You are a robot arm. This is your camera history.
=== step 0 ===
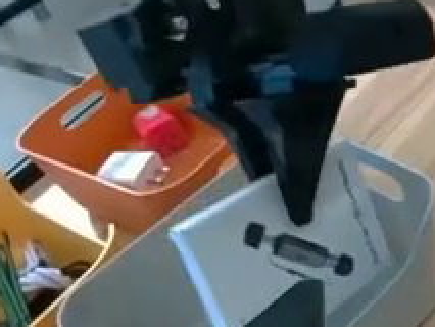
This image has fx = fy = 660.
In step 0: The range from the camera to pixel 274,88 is 10.8in.
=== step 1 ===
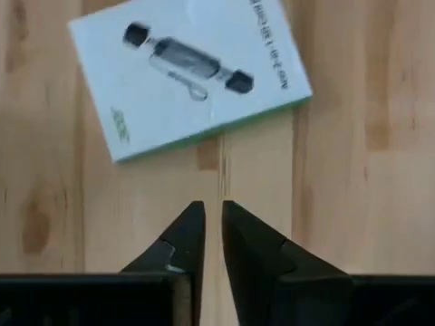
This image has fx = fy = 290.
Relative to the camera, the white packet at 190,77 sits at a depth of 6.5in.
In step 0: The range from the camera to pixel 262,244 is 12.1in.
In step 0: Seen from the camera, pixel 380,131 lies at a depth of 21.4in.
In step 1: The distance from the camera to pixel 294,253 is 2.6in.
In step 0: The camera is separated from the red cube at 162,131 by 23.5in.
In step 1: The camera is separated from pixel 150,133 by 6.5in.
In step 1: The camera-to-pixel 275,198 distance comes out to 7.2in.
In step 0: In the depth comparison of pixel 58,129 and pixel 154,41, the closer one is pixel 154,41.
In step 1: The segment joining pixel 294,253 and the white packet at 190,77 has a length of 4.9in.
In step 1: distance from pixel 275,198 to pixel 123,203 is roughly 3.6in
